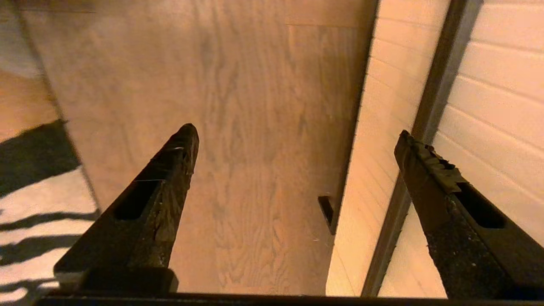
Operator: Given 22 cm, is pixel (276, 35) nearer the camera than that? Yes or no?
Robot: No.
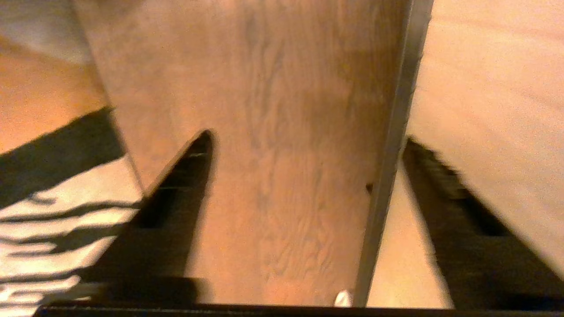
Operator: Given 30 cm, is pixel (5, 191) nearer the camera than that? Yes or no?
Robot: No.
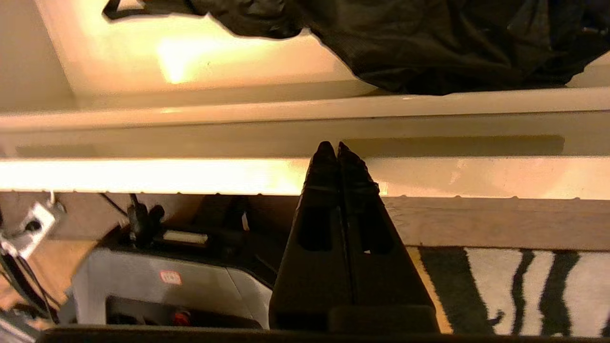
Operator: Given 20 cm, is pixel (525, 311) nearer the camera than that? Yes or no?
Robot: No.
